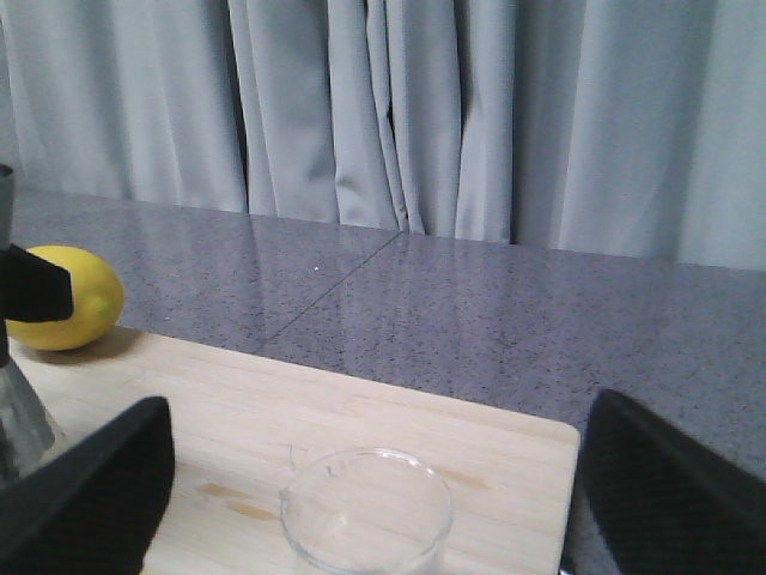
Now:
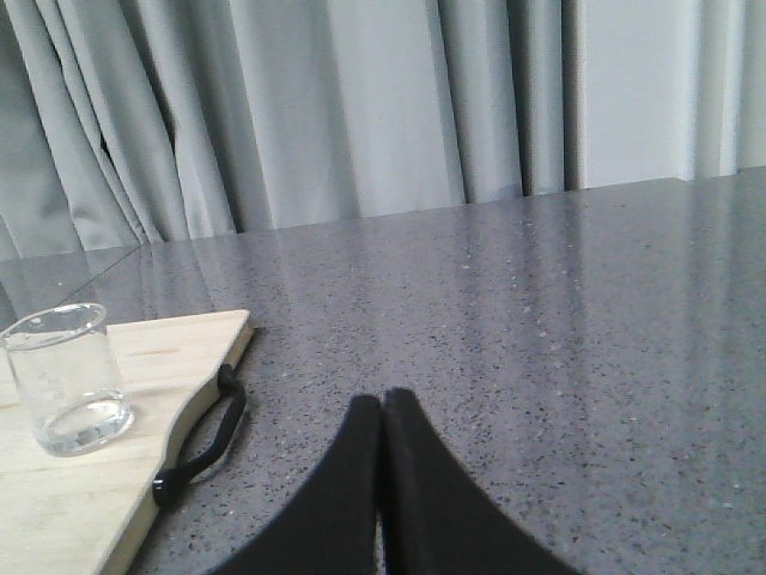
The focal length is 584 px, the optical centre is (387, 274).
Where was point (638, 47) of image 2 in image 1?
out of view
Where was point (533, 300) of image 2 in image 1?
out of view
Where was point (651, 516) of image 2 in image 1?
out of view
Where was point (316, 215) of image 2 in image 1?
[623, 242]
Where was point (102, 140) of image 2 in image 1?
[389, 109]
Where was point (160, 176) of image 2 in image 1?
[441, 159]
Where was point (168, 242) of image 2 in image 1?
[429, 237]
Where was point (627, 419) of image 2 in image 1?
out of view
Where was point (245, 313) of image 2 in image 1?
[575, 434]
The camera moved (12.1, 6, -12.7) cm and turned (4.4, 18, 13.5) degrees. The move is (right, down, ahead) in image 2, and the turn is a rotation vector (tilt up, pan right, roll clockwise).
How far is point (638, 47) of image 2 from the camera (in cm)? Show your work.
Same point in image 1: out of view, so can't triangulate
Estimated depth ≈ 67.3 cm
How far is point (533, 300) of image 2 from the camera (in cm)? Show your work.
Same point in image 1: out of view, so can't triangulate
Estimated depth ≈ 42.6 cm
